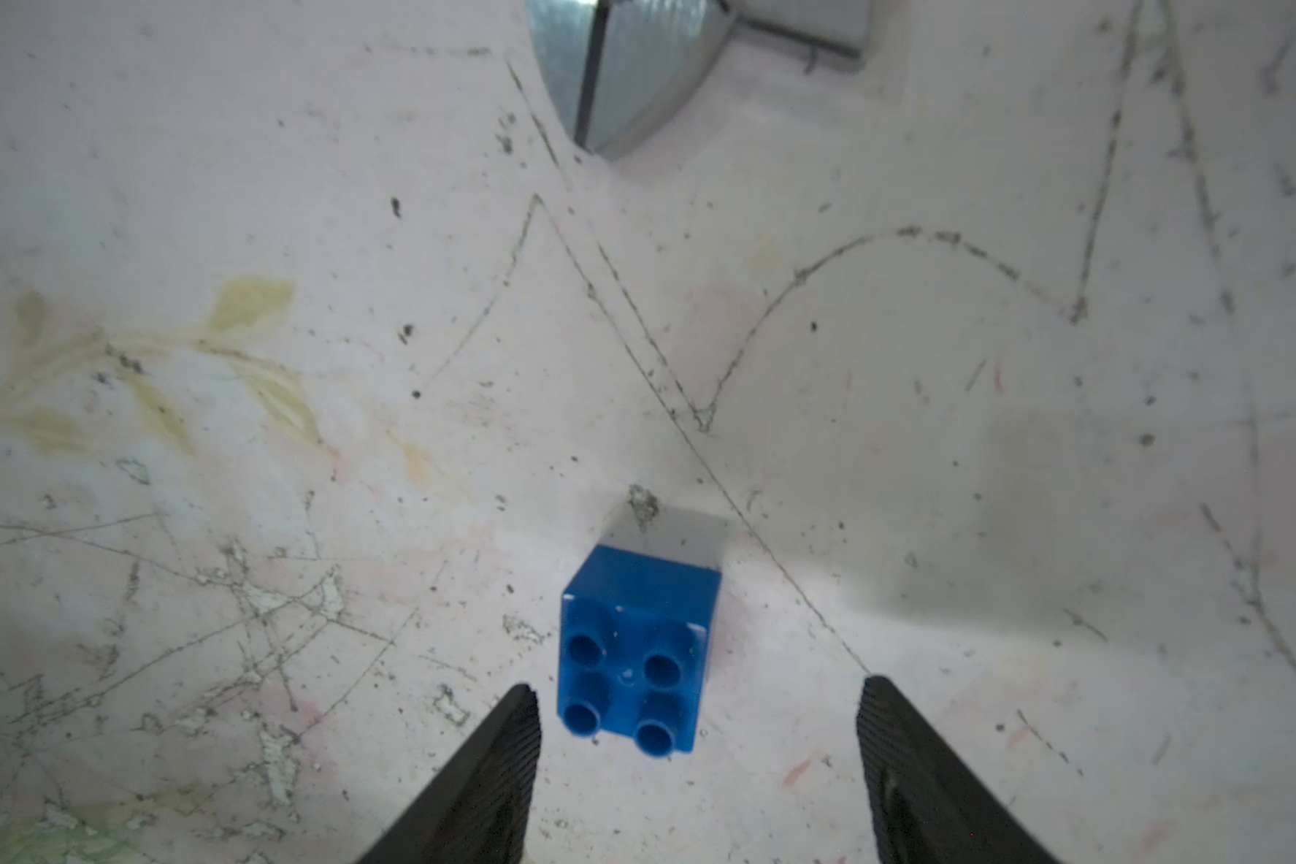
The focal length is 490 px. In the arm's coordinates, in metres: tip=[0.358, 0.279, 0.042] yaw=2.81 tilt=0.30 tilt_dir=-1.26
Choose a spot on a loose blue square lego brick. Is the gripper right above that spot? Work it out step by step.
Loose blue square lego brick: at (637, 661)
Where the gripper would land: (702, 686)
Gap right in the image ≈ -0.014 m
Gap up in the image ≈ 0.006 m
Image right, in the arm's axes = (cos(yaw), sin(yaw)) = (cos(2.81), sin(2.81)) = (-0.946, 0.326)
Image up, in the arm's axes = (-sin(yaw), cos(yaw)) = (-0.326, -0.946)
Move = gap right × image right + gap up × image up = -0.014 × (-0.946, 0.326) + 0.006 × (-0.326, -0.946) = (0.011, -0.010) m
Target = tip + move = (0.358, 0.279) + (0.011, -0.010) = (0.369, 0.269) m
Length of the move = √(0.011² + (-0.010)²) = 0.015 m
Lined up (within 0.02 m)? 0.015 < 0.02, so yes
